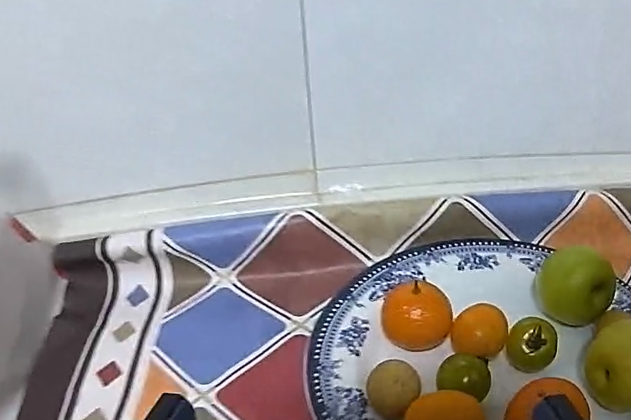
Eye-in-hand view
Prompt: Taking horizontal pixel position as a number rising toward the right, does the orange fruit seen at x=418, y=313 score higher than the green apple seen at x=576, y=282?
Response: No

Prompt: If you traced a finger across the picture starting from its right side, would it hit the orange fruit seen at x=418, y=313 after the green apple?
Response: Yes

